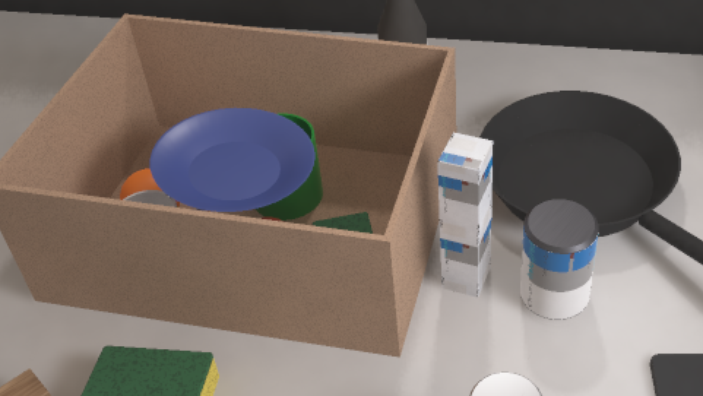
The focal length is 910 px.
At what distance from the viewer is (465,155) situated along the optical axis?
85.0 cm

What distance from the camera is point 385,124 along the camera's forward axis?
3.626ft

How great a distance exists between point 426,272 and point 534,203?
0.160 m

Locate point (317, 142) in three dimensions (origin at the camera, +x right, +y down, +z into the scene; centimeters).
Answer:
(-4.2, -7.1, 115.8)

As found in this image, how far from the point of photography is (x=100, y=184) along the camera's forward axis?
109.9 cm

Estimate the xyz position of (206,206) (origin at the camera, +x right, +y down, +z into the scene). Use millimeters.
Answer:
(-142, 8, 922)

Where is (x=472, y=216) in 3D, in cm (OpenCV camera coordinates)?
(11.8, 1.9, 88.1)

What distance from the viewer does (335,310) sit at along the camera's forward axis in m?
0.894

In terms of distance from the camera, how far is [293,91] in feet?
3.637

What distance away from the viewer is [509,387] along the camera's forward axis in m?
0.742

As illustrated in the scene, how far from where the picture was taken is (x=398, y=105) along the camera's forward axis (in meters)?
1.078

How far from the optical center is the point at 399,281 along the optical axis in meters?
0.868

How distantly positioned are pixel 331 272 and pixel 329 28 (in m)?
0.609

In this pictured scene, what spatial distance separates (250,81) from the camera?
111.6 centimetres
